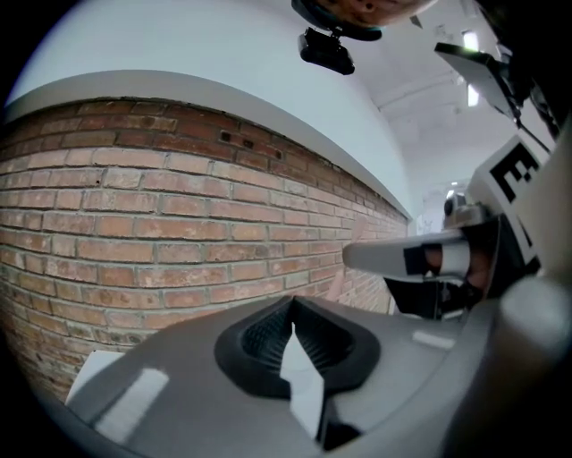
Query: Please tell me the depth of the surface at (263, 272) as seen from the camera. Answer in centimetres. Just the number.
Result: 39.7
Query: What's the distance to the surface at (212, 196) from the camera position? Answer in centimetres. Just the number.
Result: 32.2
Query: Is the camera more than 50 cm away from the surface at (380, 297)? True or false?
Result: true
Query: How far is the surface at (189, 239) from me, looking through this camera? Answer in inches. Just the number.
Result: 11.2
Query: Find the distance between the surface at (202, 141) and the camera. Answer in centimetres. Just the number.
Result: 30.1
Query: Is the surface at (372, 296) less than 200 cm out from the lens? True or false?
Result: true
